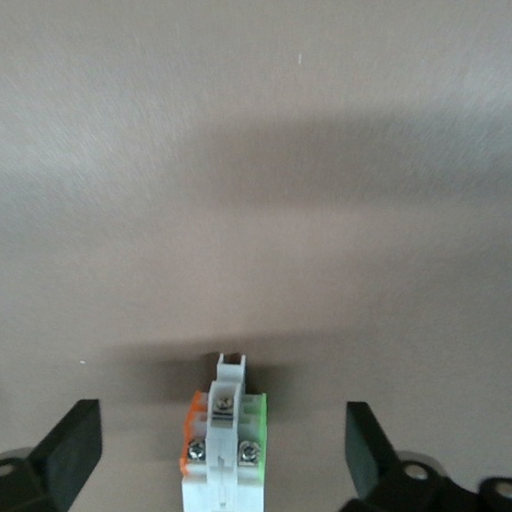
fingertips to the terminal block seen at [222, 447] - 1.7 centimetres.
